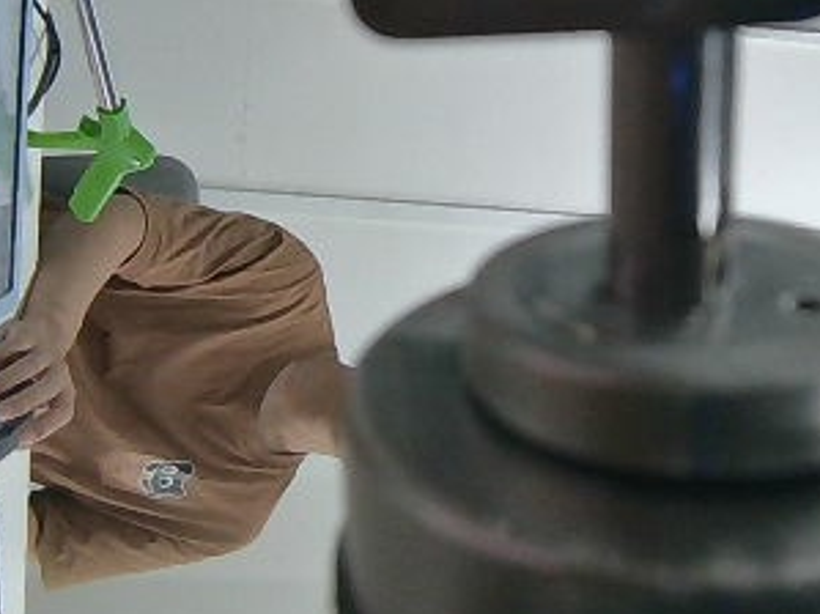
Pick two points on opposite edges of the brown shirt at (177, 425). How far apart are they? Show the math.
Actual size ≈ 49.0 cm
Edge pixels: (123, 572), (255, 217)
Apparent size = √((255 - 123)² + (572 - 217)²) = 379 px
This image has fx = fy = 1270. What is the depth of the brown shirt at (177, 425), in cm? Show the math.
Depth = focal length · actual size / apparent size = 1270 · 49.0 / 379 = 164.2 cm
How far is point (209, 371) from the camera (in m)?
1.57
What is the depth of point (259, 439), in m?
1.64
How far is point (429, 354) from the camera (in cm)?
19.2
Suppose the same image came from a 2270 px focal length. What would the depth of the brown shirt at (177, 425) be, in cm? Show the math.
Depth = focal length · actual size / apparent size = 2270 · 49.0 / 379 = 293.5 cm
